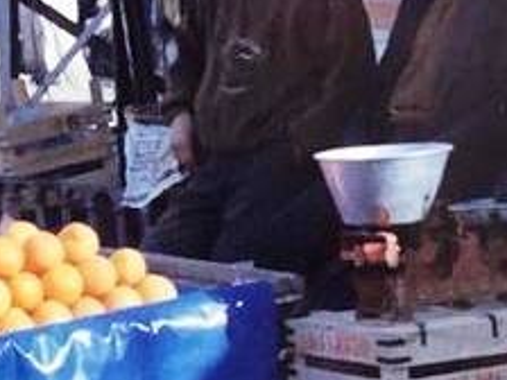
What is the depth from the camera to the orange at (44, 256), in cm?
519.9
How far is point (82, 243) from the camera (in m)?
5.293
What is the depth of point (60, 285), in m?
5.152
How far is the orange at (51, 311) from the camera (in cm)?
508.2
